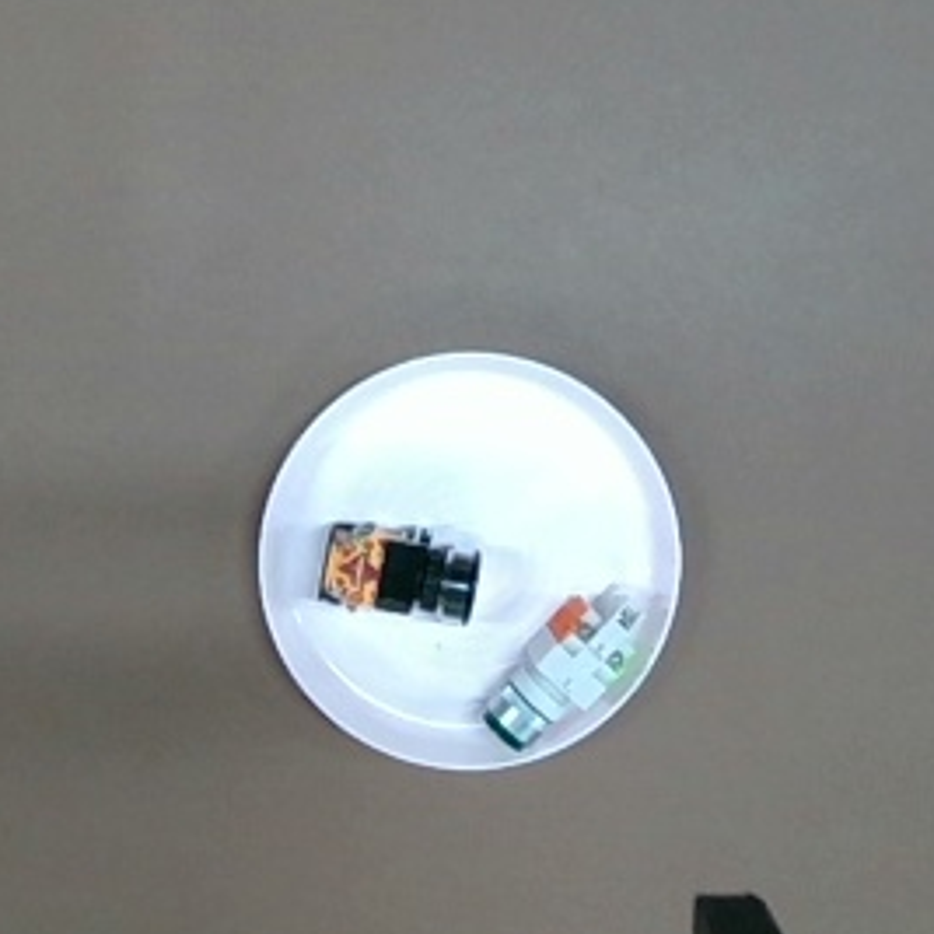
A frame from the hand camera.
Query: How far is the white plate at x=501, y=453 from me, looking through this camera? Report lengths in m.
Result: The white plate at x=501, y=453 sits about 0.601 meters away.
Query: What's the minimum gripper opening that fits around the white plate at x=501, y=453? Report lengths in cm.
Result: Probably around 18.5 centimeters.
